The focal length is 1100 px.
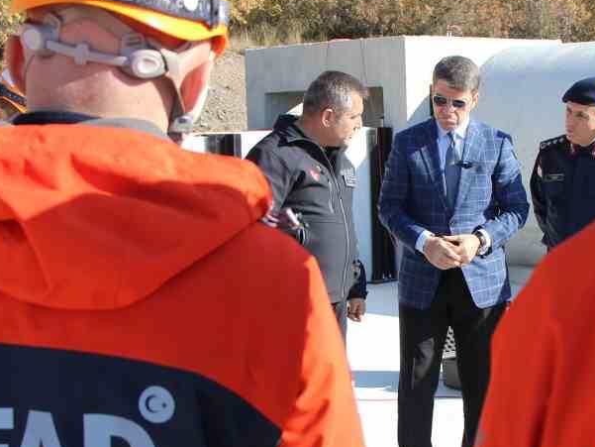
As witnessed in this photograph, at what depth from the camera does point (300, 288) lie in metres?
1.57

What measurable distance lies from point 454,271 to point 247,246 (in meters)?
3.77

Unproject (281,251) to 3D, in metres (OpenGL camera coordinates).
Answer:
(-0.02, -0.04, -1.61)

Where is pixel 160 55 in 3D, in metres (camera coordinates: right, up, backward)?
(-0.20, 0.25, -1.71)

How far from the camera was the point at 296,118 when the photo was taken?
5579mm

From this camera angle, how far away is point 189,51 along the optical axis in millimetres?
1788

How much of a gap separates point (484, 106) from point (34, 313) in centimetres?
1135

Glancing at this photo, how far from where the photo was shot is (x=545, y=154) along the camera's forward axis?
19.2 feet

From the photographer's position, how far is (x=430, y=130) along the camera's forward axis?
5454 mm

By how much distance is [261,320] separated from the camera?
1.53m

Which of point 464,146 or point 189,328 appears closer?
point 189,328

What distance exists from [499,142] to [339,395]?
4.16 m

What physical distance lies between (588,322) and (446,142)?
14.2 feet

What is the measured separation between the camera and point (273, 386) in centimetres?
153

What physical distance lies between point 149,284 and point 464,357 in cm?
413

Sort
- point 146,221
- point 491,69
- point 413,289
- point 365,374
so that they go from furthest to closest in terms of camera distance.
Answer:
point 491,69 > point 365,374 > point 413,289 > point 146,221

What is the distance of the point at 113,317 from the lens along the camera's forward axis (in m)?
1.51

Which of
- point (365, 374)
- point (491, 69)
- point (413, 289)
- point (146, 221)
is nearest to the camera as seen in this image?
point (146, 221)

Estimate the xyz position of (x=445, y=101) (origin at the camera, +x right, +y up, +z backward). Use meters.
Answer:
(0.74, 0.61, -5.46)

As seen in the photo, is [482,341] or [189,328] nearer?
[189,328]

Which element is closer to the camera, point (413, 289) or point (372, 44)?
point (413, 289)

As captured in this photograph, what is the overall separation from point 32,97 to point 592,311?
0.95 m

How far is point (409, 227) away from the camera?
17.5 feet
